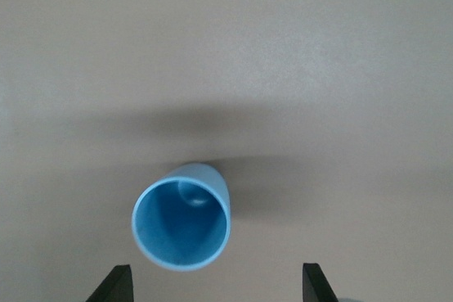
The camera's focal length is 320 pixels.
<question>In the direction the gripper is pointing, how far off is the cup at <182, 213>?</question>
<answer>Still 17.1 cm.</answer>
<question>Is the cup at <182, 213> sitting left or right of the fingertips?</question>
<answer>left</answer>
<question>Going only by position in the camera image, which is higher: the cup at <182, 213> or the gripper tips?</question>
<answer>In the camera image, the cup at <182, 213> appears higher than the gripper tips.</answer>
